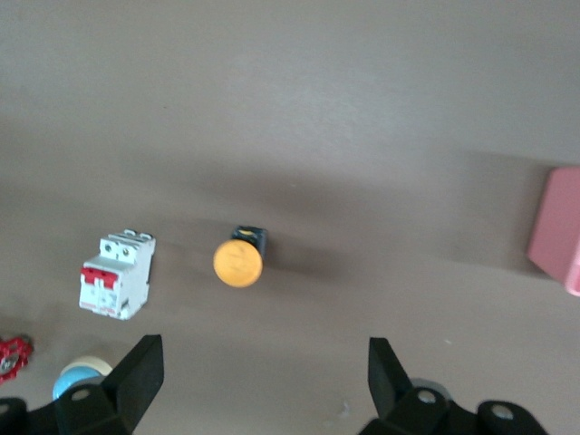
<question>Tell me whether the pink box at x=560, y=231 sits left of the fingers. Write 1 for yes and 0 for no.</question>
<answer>0</answer>
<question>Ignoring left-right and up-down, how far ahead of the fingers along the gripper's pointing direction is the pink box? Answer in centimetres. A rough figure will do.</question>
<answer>14cm</answer>
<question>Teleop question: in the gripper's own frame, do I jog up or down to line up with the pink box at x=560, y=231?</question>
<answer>up</answer>
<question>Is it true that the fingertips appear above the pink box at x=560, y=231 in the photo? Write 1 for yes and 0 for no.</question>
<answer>0</answer>
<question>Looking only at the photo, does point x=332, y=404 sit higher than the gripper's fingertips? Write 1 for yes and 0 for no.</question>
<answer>0</answer>
